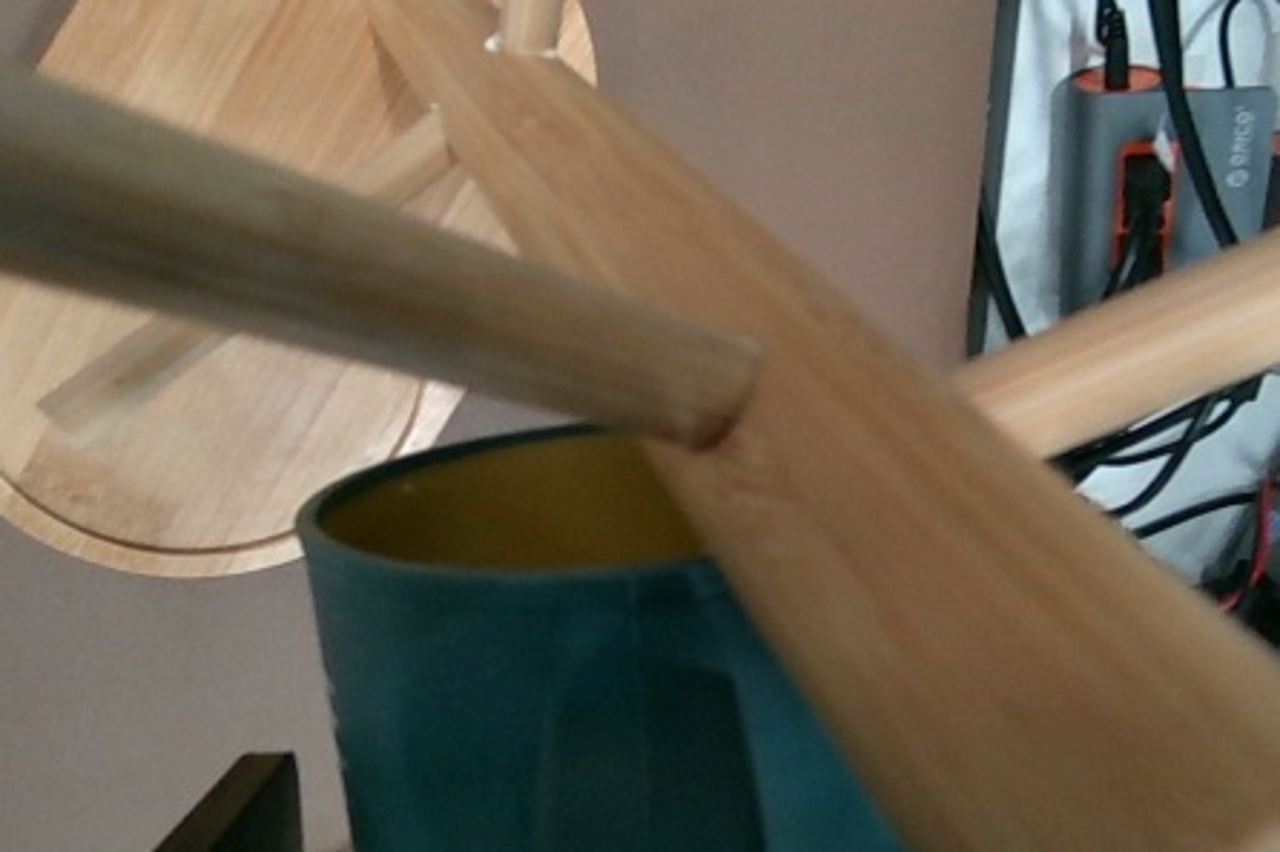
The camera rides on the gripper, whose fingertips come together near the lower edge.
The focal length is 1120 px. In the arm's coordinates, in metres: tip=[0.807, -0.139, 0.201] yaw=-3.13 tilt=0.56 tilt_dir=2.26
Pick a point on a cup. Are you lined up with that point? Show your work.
Cup: at (604, 821)
Where the gripper would land: (403, 299)
Gap right in the picture ≈ -0.014 m, after correcting for the viewing angle (in raw pixels, the point is right of the landing spot)
Gap up in the picture ≈ 0.054 m, after correcting for the viewing angle (in raw pixels, the point is below the landing spot)
Picture right, in the arm's axes = (cos(yaw), sin(yaw)) = (cos(-3.13), sin(-3.13)) = (-1.000, -0.012)
Picture up, in the arm's axes = (-sin(yaw), cos(yaw)) = (0.012, -1.000)
Move = gap right × picture right + gap up × picture up = -0.014 × (-1.000, -0.012) + 0.054 × (0.012, -1.000) = (0.015, -0.054) m
New position = tip + move = (0.807, -0.139) + (0.015, -0.054) = (0.822, -0.193) m
Distance to move = √(0.015² + (-0.054)²) = 0.056 m
Lined up (within 0.02 m)? 0.056 ≥ 0.02, so no
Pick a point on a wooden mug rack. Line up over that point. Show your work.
Wooden mug rack: at (919, 563)
Where the gripper would land: (403, 299)
Gap right in the picture ≈ 0.002 m
Gap up in the picture ≈ 0.092 m, after correcting for the viewing angle (in raw pixels, the point is below the landing spot)
Picture right, in the arm's axes = (cos(yaw), sin(yaw)) = (cos(-3.13), sin(-3.13)) = (-1.000, -0.012)
Picture up, in the arm's axes = (-sin(yaw), cos(yaw)) = (0.012, -1.000)
Move = gap right × picture right + gap up × picture up = 0.002 × (-1.000, -0.012) + 0.092 × (0.012, -1.000) = (-0.001, -0.092) m
New position = tip + move = (0.807, -0.139) + (-0.001, -0.092) = (0.806, -0.231) m
Distance to move = √((-0.001)² + (-0.092)²) = 0.092 m
Already lined up (within 0.02 m)? 0.092 ≥ 0.02, so no
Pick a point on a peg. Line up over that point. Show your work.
Peg: at (202, 219)
Where the gripper would land: (403, 299)
Gap right in the picture ≈ -0.034 m
Gap up in the picture ≈ 0.116 m
Picture right, in the arm's axes = (cos(yaw), sin(yaw)) = (cos(-3.13), sin(-3.13)) = (-1.000, -0.012)
Picture up, in the arm's axes = (-sin(yaw), cos(yaw)) = (0.012, -1.000)
Move = gap right × picture right + gap up × picture up = -0.034 × (-1.000, -0.012) + 0.116 × (0.012, -1.000) = (0.035, -0.116) m
New position = tip + move = (0.807, -0.139) + (0.035, -0.116) = (0.842, -0.255) m
Distance to move = √(0.035² + (-0.116)²) = 0.121 m
Already lined up (within 0.02 m)? 0.121 ≥ 0.02, so no
